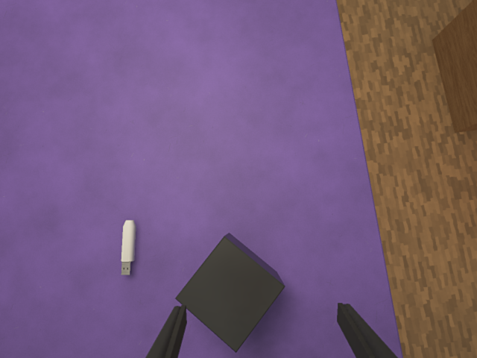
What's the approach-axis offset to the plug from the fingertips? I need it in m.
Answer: 0.129
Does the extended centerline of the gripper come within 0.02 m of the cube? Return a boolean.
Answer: false
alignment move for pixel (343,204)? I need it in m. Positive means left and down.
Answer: -0.094, -0.009
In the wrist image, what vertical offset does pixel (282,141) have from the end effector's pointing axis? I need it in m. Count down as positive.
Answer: -0.070
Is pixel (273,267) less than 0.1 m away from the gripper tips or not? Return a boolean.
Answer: false
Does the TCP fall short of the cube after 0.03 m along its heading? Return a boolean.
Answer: true
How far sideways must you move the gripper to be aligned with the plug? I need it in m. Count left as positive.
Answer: 0.114
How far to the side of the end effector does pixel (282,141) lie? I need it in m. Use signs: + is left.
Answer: -0.036
